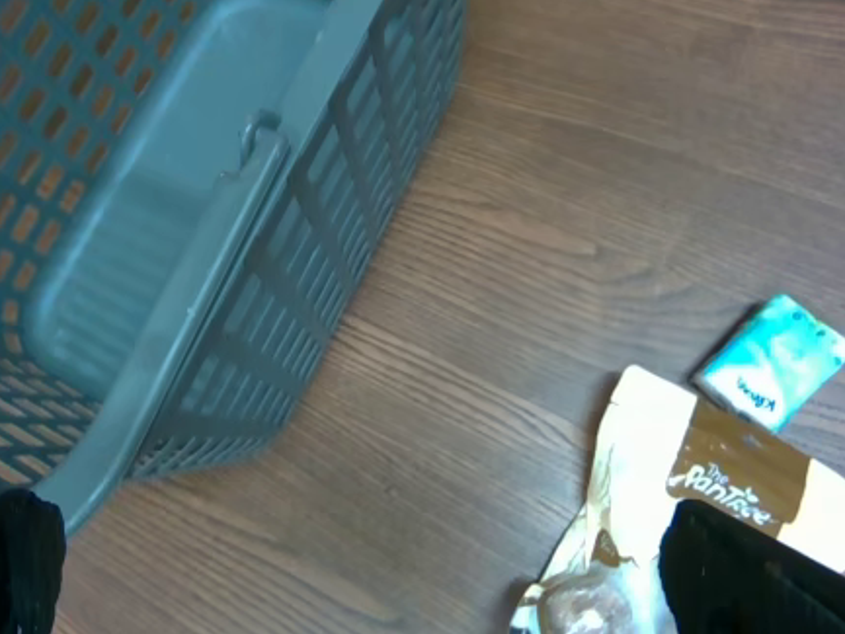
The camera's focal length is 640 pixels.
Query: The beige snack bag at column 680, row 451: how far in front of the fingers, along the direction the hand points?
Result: 215 mm
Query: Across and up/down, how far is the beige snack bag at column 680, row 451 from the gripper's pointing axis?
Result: 185 mm right, then 161 mm down
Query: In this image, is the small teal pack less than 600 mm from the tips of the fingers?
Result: Yes
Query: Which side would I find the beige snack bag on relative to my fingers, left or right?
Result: Right
